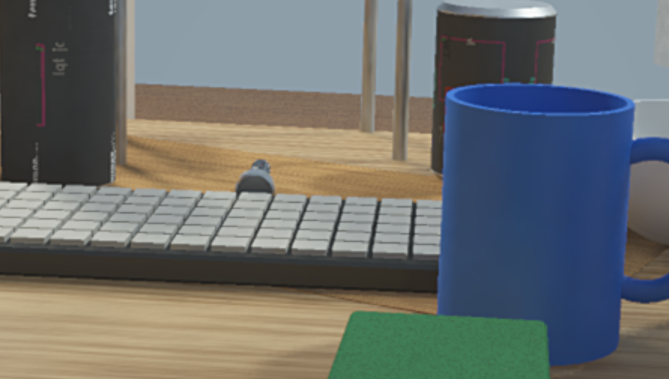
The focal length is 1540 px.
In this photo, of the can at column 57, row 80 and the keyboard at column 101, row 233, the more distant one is the can.
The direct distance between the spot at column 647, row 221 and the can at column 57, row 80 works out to 334 mm.
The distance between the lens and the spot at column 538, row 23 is 918 mm.
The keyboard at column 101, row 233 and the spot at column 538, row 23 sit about 318 mm from each other.
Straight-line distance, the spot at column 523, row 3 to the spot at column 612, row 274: 353 mm.
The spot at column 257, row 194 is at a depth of 829 mm.
